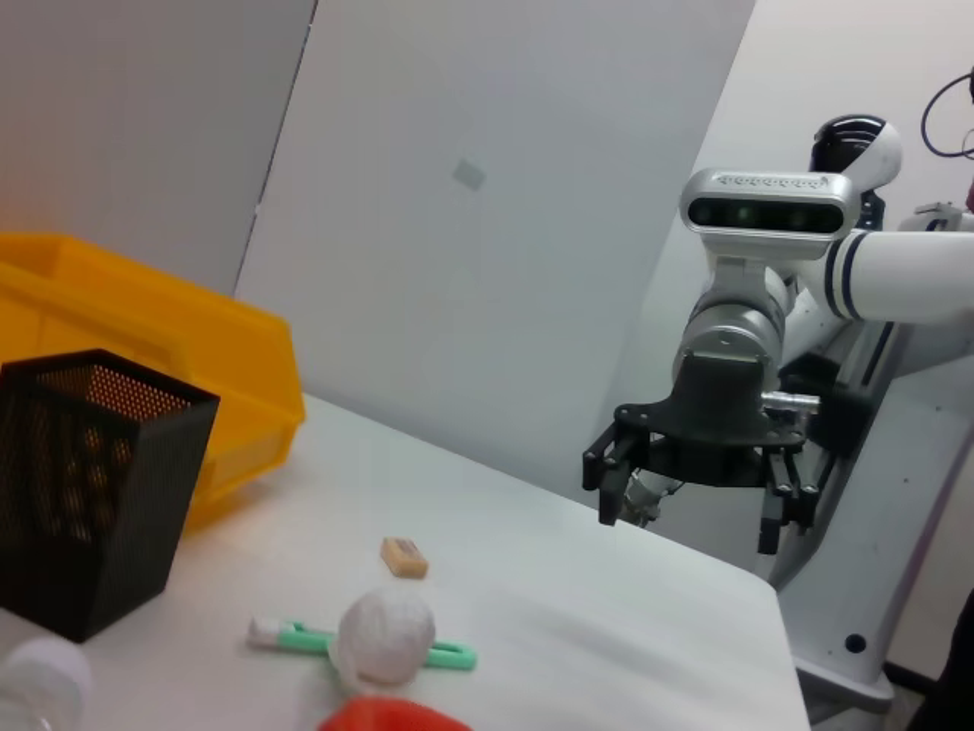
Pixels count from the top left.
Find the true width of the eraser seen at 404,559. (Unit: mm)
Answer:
31
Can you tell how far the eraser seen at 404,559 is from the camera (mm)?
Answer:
597
